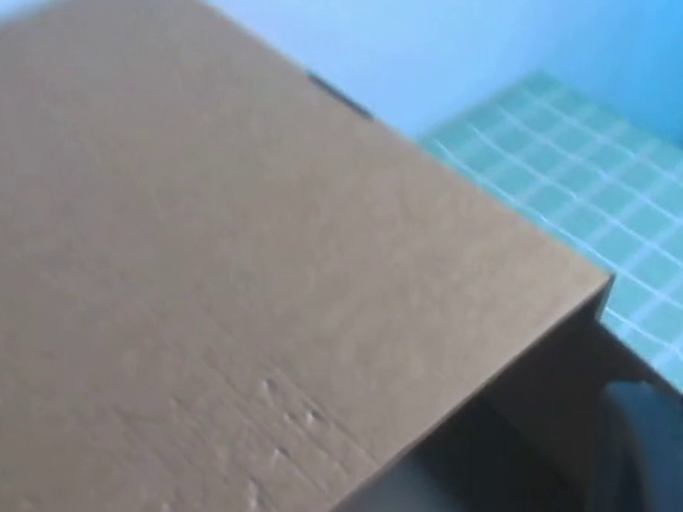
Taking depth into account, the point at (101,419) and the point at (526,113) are 68 centimetres apart.
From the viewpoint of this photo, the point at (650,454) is 10 centimetres away.
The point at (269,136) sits 46 centimetres from the camera.
